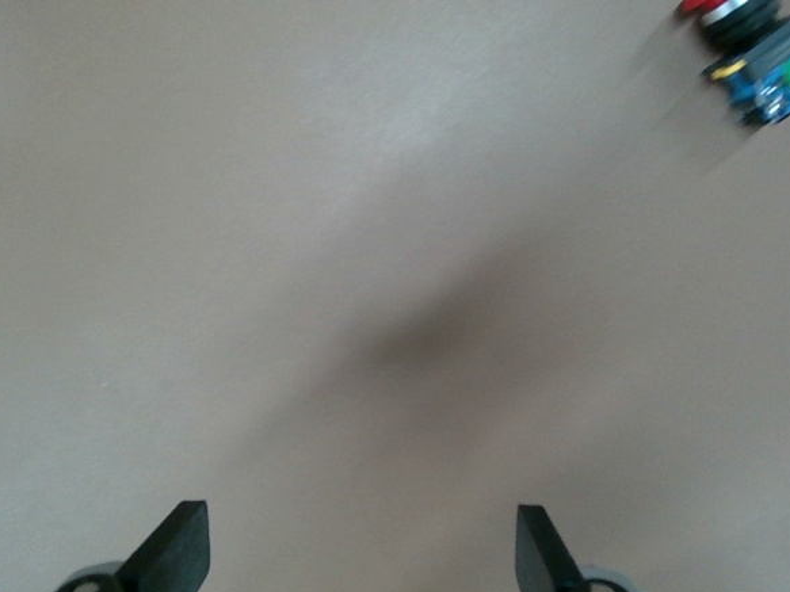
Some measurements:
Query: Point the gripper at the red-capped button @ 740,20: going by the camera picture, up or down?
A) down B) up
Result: B) up
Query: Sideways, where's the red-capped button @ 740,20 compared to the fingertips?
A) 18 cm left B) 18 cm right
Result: B) 18 cm right
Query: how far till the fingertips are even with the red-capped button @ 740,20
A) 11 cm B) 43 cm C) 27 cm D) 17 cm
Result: A) 11 cm
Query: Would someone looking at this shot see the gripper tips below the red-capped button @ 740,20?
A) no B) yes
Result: B) yes
